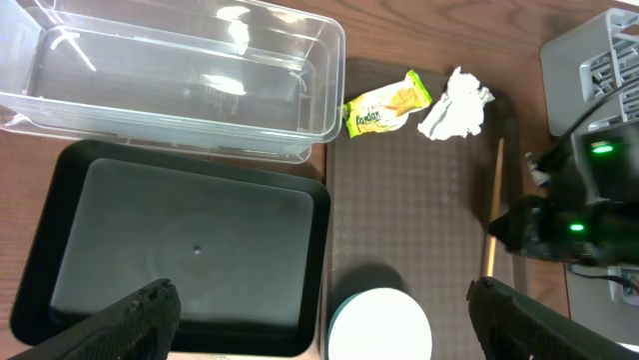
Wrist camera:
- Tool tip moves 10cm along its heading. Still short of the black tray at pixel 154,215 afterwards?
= Yep.
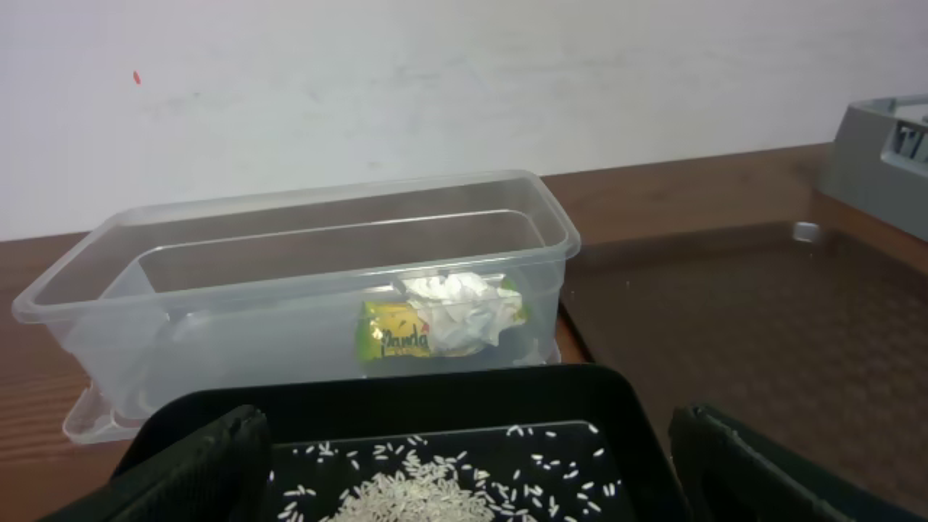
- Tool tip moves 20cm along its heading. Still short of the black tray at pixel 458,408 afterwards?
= Nope.
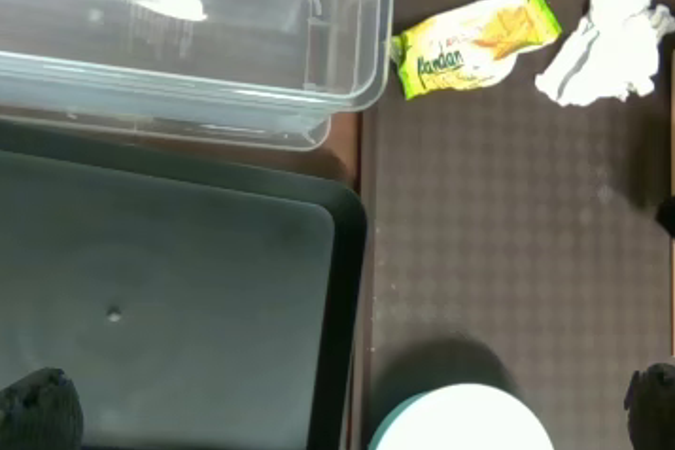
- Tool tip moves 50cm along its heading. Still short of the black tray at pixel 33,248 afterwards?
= Nope.
